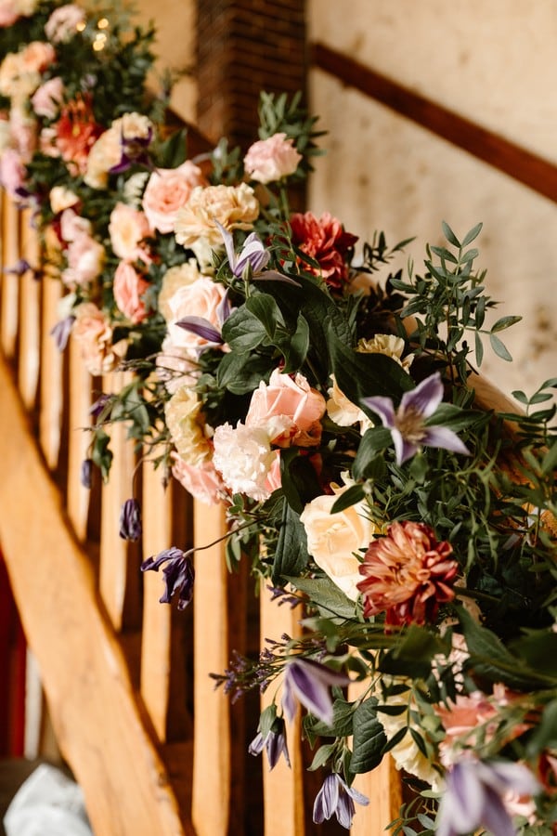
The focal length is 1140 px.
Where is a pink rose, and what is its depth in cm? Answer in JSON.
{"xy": [288, 411], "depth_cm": 80.9}
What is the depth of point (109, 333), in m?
1.134
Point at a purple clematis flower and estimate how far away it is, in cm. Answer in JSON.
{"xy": [416, 420], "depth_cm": 69.5}
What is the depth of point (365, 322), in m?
0.912
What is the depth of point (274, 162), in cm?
102.2
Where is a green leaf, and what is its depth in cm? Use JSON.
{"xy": [290, 547], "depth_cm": 82.8}
